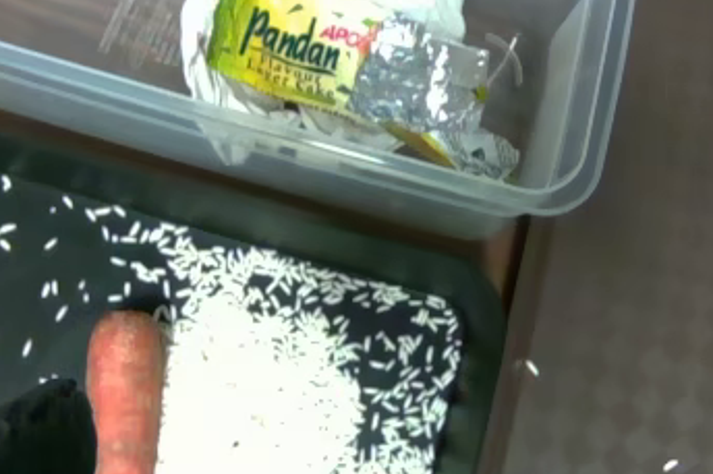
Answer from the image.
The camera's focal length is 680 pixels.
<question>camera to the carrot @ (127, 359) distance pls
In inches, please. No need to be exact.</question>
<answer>10 inches.</answer>
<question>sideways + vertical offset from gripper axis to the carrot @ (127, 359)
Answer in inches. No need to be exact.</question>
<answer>4 inches to the left; 4 inches down.</answer>
